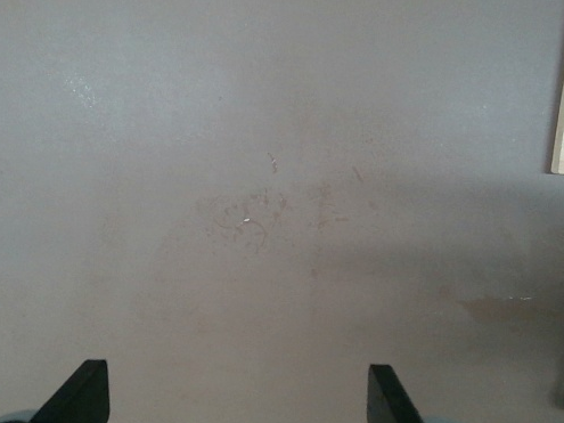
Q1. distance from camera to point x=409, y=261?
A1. 59.3 cm

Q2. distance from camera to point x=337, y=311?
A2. 60.5 cm

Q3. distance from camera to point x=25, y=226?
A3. 58.2 cm

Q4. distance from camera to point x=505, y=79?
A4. 55.3 cm

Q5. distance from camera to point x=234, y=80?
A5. 55.2 cm

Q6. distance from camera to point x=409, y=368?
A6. 62.0 cm

